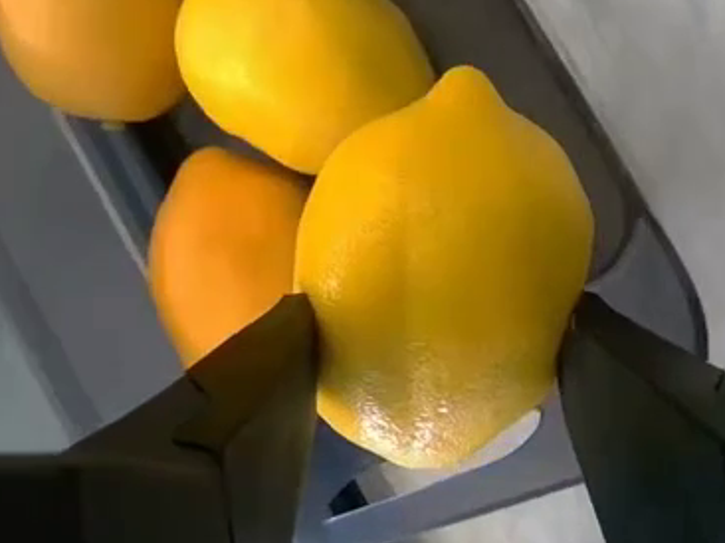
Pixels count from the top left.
If this picture were rotated 90 degrees clockwise, which of the yellow fruit near (x=446, y=226) or the lemon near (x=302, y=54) would be further left?
[1] the lemon
[2] the yellow fruit
-> 2
Nudge the lemon a little leftward in the picture: are the yellow fruit near (x=446, y=226) and the lemon then closer together or further apart?
[1] further apart
[2] closer together
-> 1
Seen from the camera, does reaching the yellow fruit near (x=446, y=226) from its right put the hand between the lemon and the yellow fruit near (x=446, y=226)?
[1] yes
[2] no
-> 2
Counting pixel columns from the left edge, does the orange round fruit near (x=226, y=226) come after the middle column?
[1] no
[2] yes
-> 1
A scanner reads this picture one horizontal line at a time, beginning with the top line. Which of the yellow fruit near (x=446, y=226) or the lemon does it reach first?
[1] the yellow fruit
[2] the lemon
-> 2
